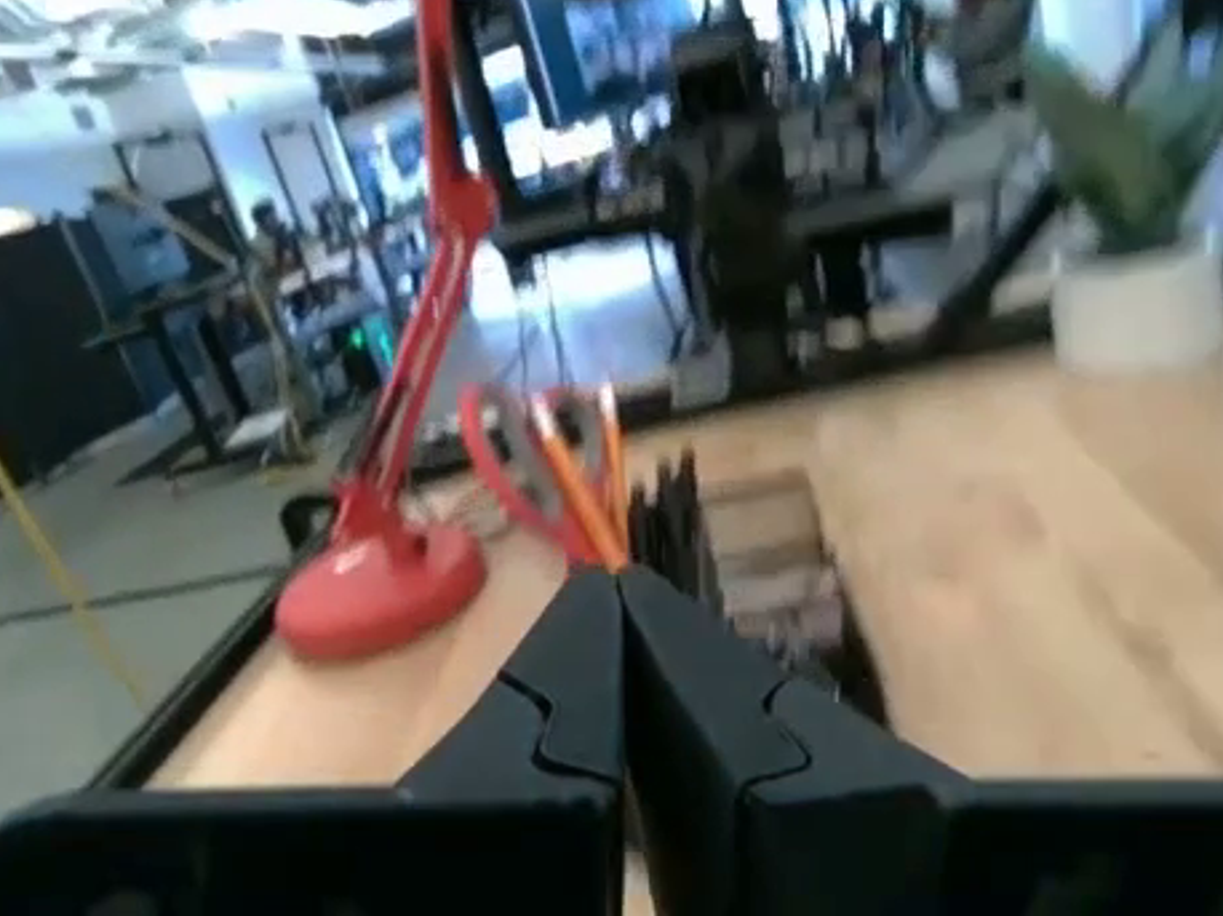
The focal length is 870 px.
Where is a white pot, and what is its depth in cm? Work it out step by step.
Pixel: (1141, 303)
Edge pixels: (1131, 255), (1150, 369)
Apparent span = sqrt((1150 - 1131)**2 + (369 - 255)**2) = 116 px
True span ~ 7.6 cm
Distance from the camera = focal length * true span / apparent span = 870 * 7.6 / 116 = 57.0 cm
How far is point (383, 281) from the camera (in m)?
4.969
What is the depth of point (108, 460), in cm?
531.0
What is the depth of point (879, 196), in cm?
106.6
